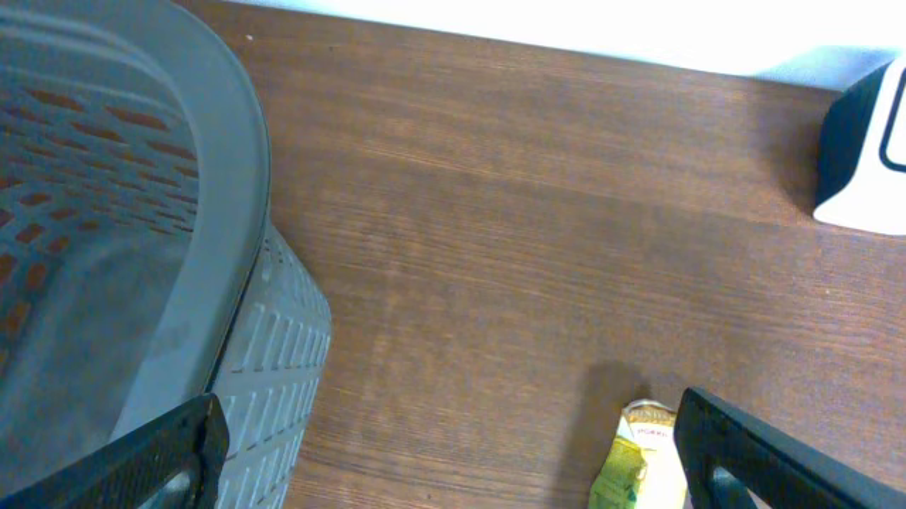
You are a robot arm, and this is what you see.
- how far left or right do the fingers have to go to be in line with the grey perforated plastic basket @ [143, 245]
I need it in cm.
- 26.5 cm left
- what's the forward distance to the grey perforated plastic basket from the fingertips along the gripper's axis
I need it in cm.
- 28.0 cm
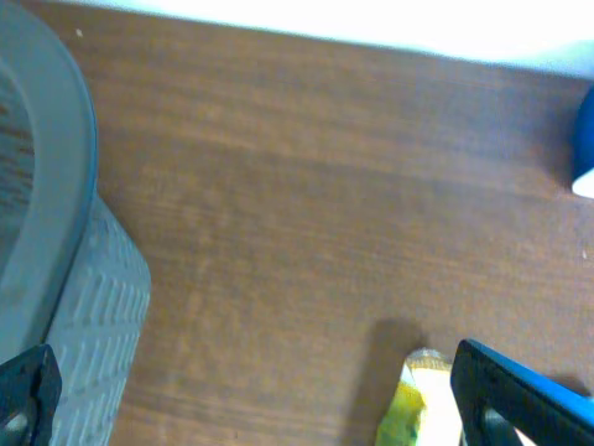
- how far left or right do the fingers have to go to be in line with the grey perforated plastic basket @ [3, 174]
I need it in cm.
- 19.8 cm left
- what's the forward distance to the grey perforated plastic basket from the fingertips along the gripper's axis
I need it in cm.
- 22.2 cm
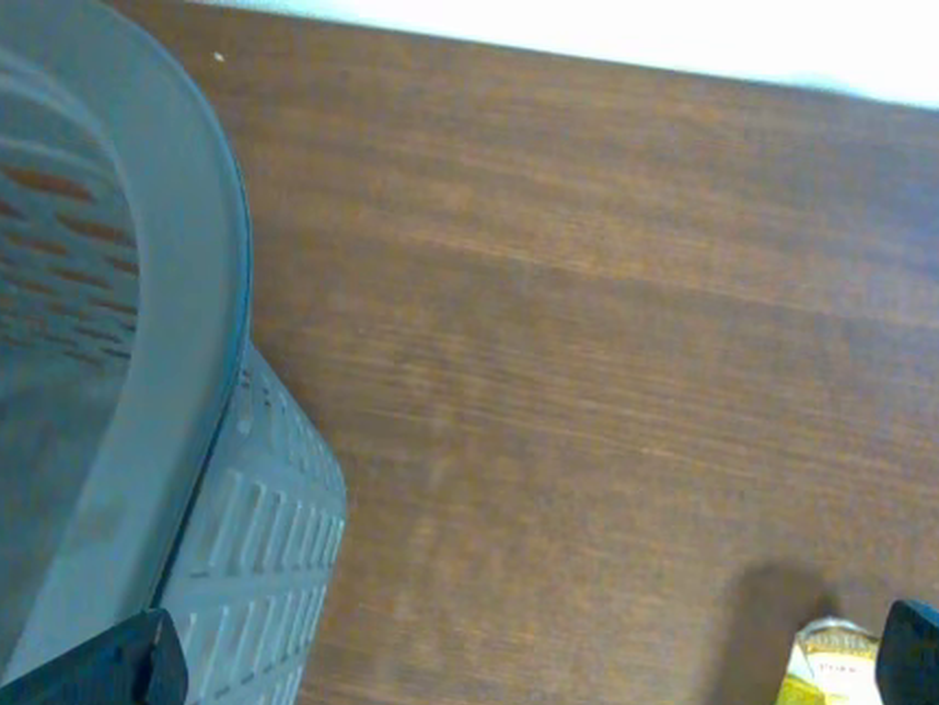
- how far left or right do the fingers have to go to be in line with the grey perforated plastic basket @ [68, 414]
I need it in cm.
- 25.4 cm left
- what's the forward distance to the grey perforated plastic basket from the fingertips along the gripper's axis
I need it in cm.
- 26.7 cm
